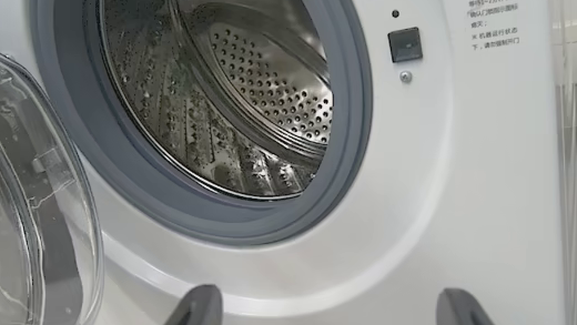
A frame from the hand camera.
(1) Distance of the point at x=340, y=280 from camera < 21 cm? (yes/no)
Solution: No
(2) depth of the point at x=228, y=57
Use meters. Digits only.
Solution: 0.812
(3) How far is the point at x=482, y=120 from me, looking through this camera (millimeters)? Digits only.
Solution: 366
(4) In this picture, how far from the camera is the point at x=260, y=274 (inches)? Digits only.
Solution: 21.8
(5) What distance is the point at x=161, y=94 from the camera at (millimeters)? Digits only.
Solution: 772
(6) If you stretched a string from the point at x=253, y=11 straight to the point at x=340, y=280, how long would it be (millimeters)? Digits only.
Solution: 419
